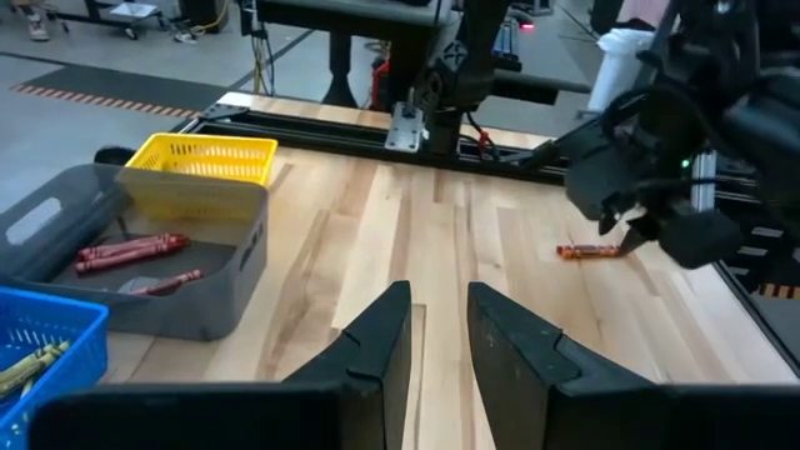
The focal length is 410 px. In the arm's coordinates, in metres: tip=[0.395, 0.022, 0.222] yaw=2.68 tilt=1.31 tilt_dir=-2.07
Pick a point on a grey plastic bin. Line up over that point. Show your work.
Grey plastic bin: pixel (125, 270)
Going straight down, the gripper lands: below the image
Error right in the image ≈ -0.262 m
Error up in the image ≈ 0.221 m
Image right, in the arm's axes = (cos(yaw), sin(yaw)) = (cos(2.68), sin(2.68)) = (-0.895, 0.445)
Image up, in the arm's axes = (-sin(yaw), cos(yaw)) = (-0.445, -0.895)
Move = error right × image right + error up × image up = -0.262 × (-0.895, 0.445) + 0.221 × (-0.445, -0.895) = (0.136, -0.314) m
New position = tip + move = (0.395, 0.022) + (0.136, -0.314) = (0.531, -0.292) m
Length of the move = √(0.136² + (-0.314)²) = 0.342 m
Lined up before the move (within 0.02 m)? 0.342 ≥ 0.02, so no
